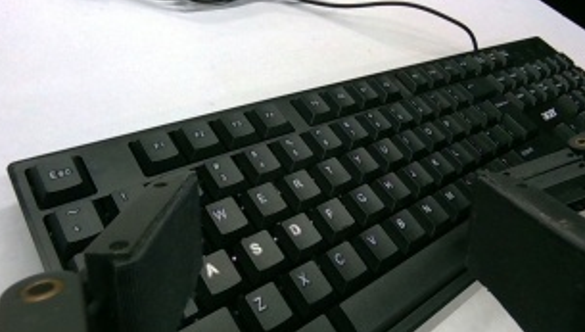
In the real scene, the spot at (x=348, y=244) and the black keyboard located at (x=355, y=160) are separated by 4.8 cm, point to point.
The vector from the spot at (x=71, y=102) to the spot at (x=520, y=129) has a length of 26.0 cm.
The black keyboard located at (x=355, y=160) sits 20.0 cm from the camera.
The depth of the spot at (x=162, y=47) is 25.1 cm.
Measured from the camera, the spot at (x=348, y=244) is 16.9 cm away.
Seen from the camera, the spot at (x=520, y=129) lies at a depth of 26.2 cm.
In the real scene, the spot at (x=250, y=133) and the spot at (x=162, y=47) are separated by 10.1 cm, point to point.
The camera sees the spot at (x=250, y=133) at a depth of 19.1 cm.
